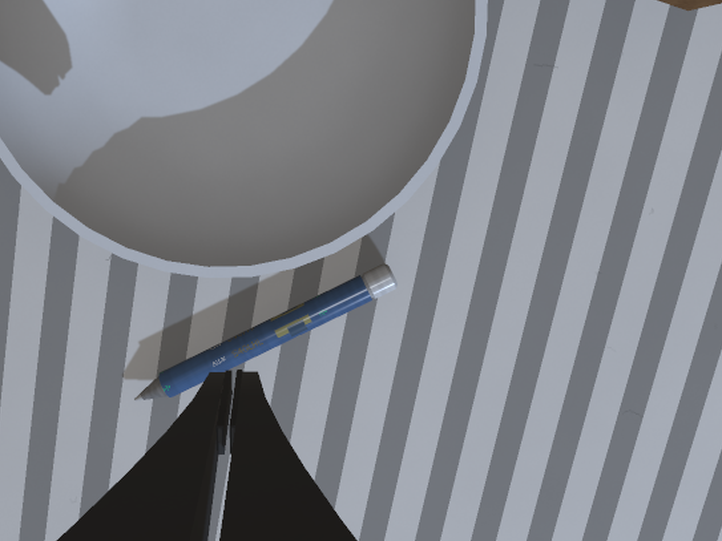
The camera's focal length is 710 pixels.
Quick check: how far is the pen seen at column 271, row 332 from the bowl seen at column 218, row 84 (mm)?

Around 74 mm.

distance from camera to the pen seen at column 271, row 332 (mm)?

About 211 mm.

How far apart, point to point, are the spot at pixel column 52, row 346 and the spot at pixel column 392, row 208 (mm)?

Around 115 mm, point to point.

